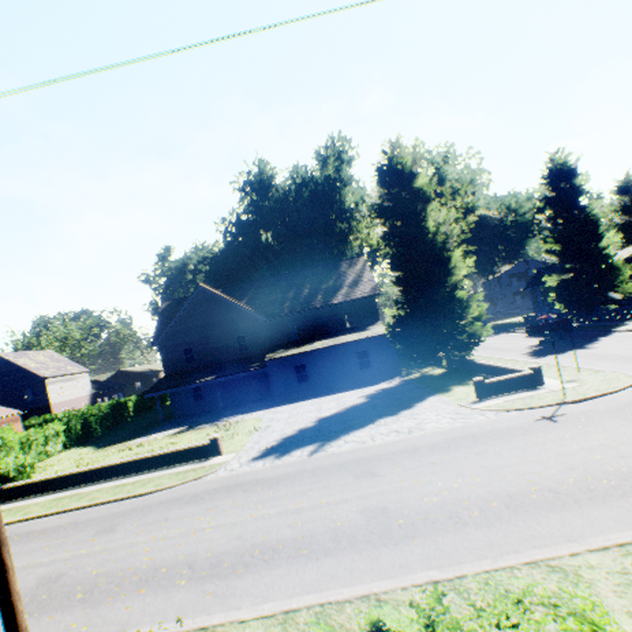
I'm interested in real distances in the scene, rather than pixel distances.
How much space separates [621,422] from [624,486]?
15.0 ft

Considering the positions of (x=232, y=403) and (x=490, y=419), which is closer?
(x=490, y=419)

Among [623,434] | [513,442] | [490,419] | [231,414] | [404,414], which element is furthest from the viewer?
[231,414]

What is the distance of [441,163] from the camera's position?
7051 cm

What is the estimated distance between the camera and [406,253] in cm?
2906

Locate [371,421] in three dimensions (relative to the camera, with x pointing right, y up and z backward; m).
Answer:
(2.56, -4.87, -19.88)

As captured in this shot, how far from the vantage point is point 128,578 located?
9.29 m

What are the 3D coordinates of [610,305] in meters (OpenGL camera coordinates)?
(25.86, 0.84, -39.14)

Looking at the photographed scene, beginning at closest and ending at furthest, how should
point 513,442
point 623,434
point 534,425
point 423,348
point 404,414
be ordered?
1. point 623,434
2. point 513,442
3. point 534,425
4. point 404,414
5. point 423,348

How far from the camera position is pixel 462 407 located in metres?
18.6

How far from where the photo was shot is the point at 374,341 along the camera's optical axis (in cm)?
3431

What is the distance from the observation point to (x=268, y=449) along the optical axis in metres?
18.5

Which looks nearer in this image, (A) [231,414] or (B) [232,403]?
(A) [231,414]

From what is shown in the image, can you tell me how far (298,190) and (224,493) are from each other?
48.5 metres

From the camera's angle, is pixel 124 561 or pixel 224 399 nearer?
pixel 124 561

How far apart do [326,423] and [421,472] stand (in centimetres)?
992

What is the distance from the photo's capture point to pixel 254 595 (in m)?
7.59

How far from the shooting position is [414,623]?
3469mm

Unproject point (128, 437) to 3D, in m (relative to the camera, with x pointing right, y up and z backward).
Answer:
(-14.38, -9.39, -32.70)

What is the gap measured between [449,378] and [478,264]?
52.4 metres

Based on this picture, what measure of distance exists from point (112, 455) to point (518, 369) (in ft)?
77.2

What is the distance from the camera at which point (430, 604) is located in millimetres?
3793

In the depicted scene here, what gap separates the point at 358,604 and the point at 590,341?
1142 inches
